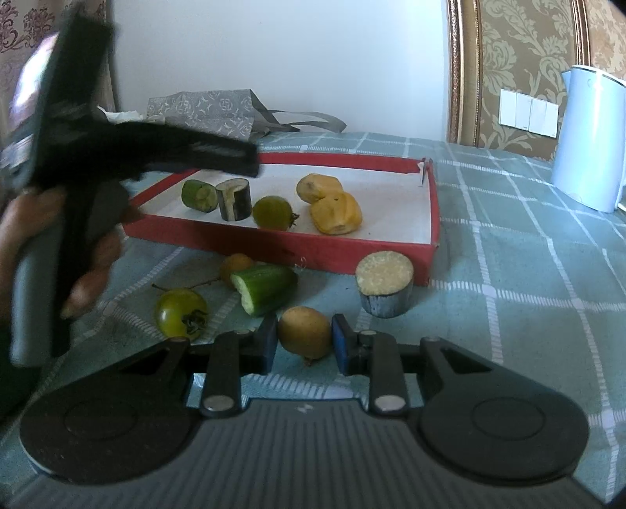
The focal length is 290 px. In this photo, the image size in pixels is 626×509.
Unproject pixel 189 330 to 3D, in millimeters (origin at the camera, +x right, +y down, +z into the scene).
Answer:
(-70, 50, 164)

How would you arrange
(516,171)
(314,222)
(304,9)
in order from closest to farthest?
(314,222)
(516,171)
(304,9)

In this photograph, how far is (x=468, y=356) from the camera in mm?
71

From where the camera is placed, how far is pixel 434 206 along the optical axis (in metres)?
0.238

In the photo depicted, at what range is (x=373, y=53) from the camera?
644 millimetres

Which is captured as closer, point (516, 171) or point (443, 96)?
point (516, 171)

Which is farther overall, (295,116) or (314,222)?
(295,116)

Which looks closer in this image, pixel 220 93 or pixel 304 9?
pixel 220 93

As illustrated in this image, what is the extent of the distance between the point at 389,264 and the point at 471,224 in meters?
0.158

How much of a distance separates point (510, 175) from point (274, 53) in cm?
71.2

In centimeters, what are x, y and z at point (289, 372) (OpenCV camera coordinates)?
(-0.8, 6.8, 15.0)

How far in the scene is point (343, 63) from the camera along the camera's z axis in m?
0.687

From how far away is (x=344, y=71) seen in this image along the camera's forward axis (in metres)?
0.699

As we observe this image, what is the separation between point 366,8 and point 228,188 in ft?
2.288

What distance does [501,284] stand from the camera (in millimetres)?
193

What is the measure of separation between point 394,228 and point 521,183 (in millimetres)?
291

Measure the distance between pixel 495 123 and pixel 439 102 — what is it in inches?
6.74

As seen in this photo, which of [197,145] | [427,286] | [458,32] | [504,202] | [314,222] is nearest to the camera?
[197,145]

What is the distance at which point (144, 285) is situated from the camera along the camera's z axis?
0.222m

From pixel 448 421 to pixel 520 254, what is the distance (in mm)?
249

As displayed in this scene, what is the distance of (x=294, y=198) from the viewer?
1.088 feet

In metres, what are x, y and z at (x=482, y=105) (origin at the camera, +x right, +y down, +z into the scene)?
(0.432, -0.347, 0.547)

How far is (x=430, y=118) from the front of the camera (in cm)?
68.9
